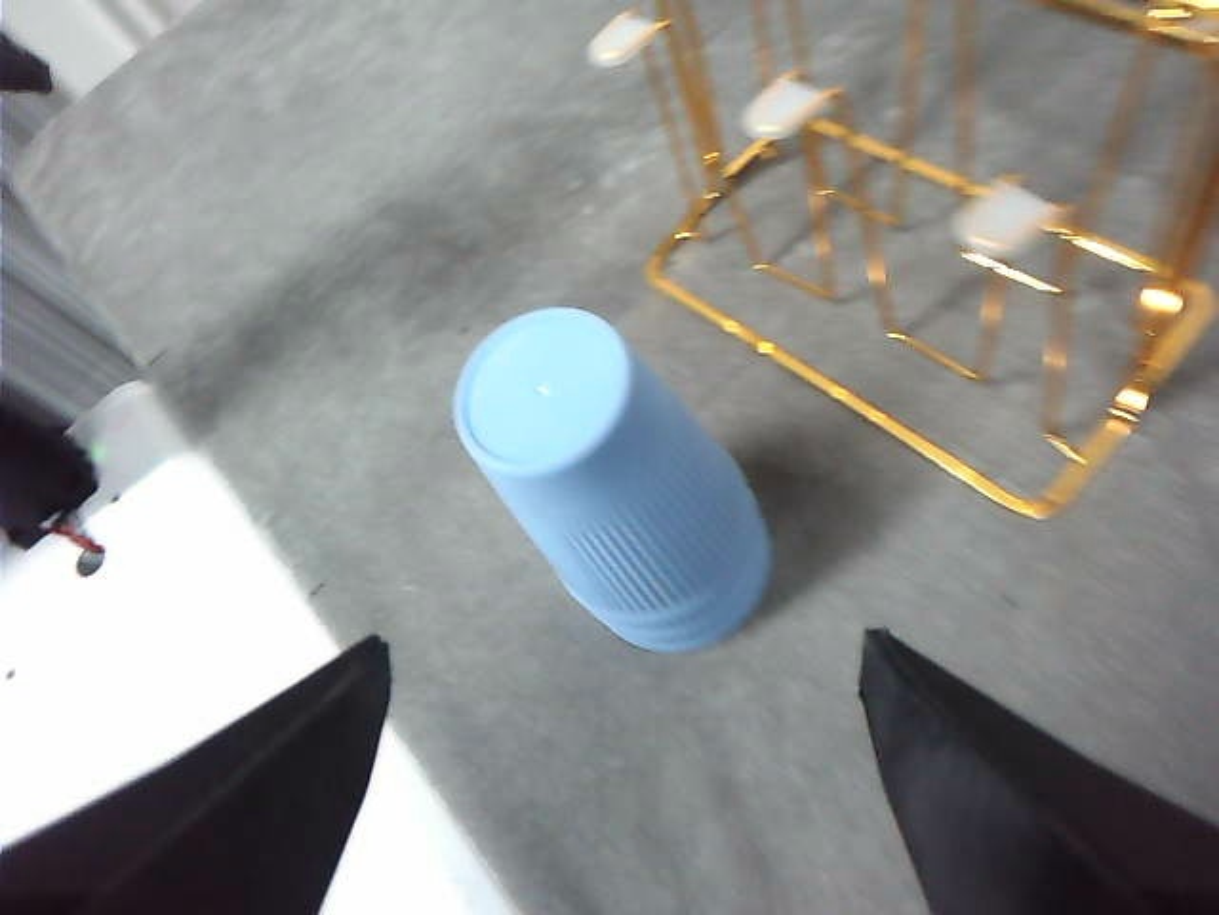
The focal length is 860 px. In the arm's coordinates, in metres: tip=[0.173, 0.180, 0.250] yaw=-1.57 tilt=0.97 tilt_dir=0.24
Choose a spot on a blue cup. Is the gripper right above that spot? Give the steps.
Blue cup: pixel (629, 496)
Going straight down, the gripper lands at: (828, 860)
Offset right in the image: about -0.036 m
Offset up in the image: about 0.090 m
Image right, in the arm's axes = (cos(yaw), sin(yaw)) = (cos(-1.57), sin(-1.57)) = (0.001, -1.000)
Image up, in the arm's axes = (-sin(yaw), cos(yaw)) = (1.000, 0.001)
Move = offset right * image right + offset up * image up = -0.036 * (0.001, -1.000) + 0.090 * (1.000, 0.001) = (0.090, 0.036) m
Target = tip + move = (0.173, 0.180) + (0.090, 0.036) = (0.263, 0.216) m
Length of the move = sqrt(0.090^2 + 0.036^2) = 0.097 m
Lined up (within 0.02 m)? 0.097 >= 0.02, so no
